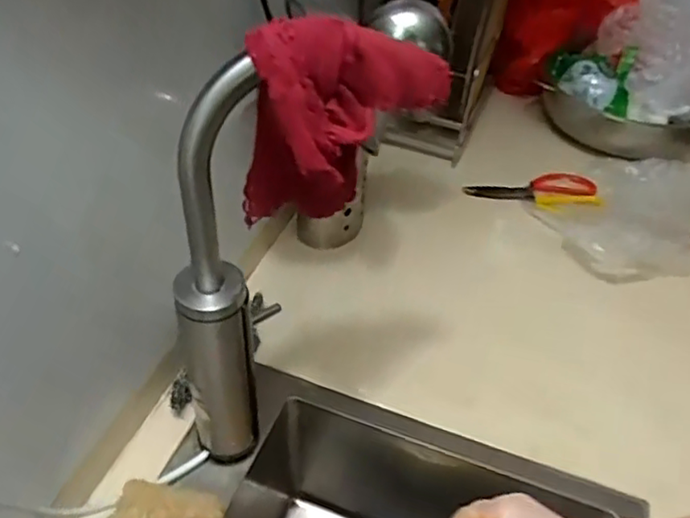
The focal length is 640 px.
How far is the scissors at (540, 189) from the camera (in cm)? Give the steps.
Edges: (462, 189), (597, 189)
Physical size across the line of sight ≈ 20.7 cm
Apparent size = 597 − 462 = 135 px
Distance = focal length × physical size ÷ apparent size = 640 × 20.7 ÷ 135 = 98.1 cm
